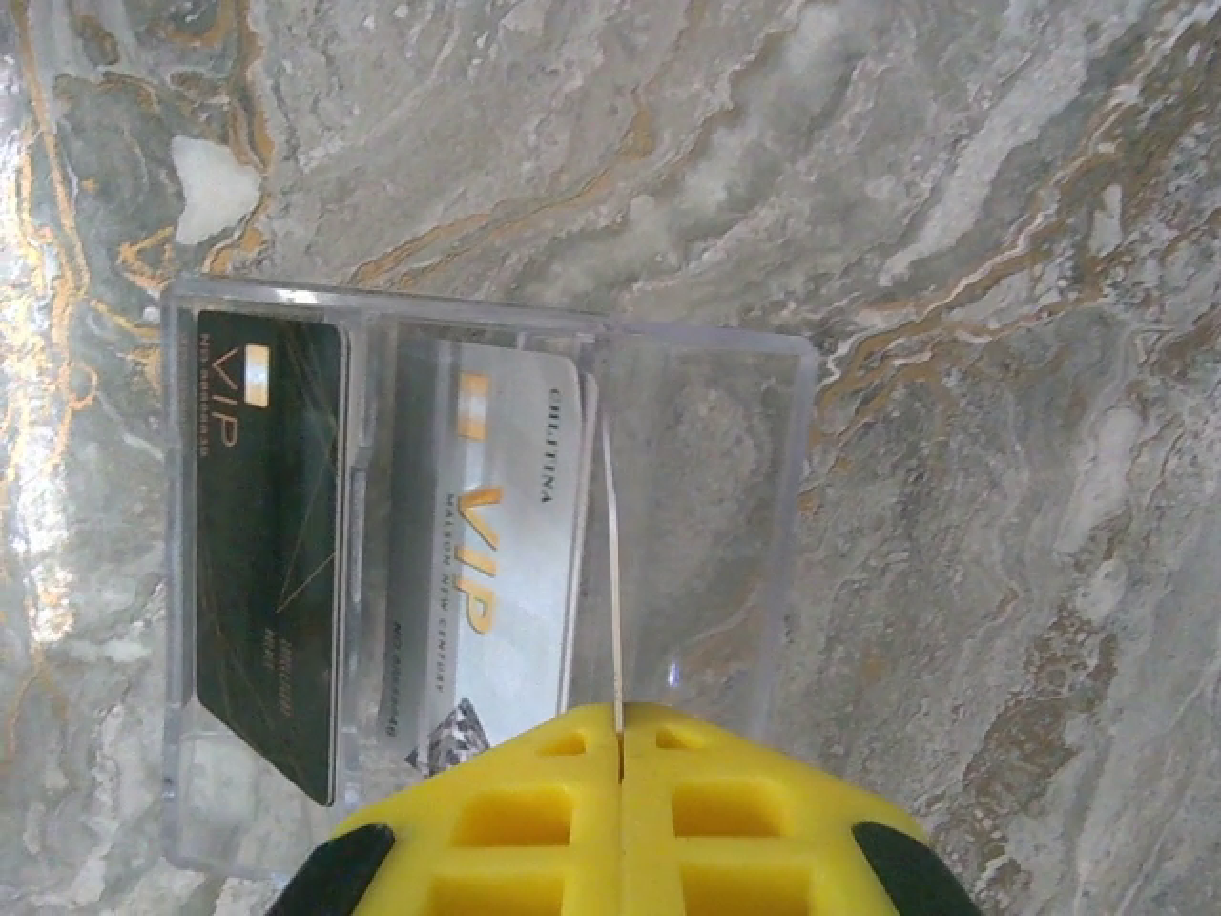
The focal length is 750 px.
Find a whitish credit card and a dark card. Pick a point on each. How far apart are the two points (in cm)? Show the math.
Whitish credit card: pixel (489, 437), depth ≈ 11.9 cm
Dark card: pixel (269, 373), depth ≈ 13.0 cm
Difference in the image plane ≈ 4.2 cm
Depth difference = 13.0 - 11.9 = 1.1 cm
Total distance = √(difference in the image plane² + depth difference²) = √(4.2² + 1.1²) = 4.3 cm
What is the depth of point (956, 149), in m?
0.17
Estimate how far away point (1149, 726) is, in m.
0.20
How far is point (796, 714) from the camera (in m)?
0.19
